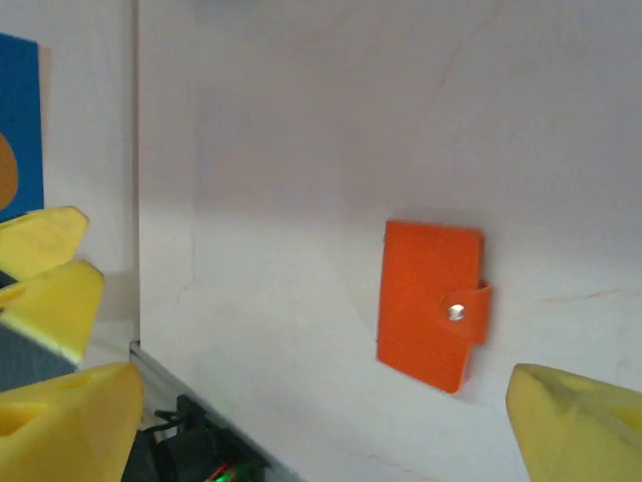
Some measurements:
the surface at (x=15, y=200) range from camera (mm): 578
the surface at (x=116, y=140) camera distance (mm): 668
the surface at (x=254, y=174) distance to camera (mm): 416
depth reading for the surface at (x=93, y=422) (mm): 77
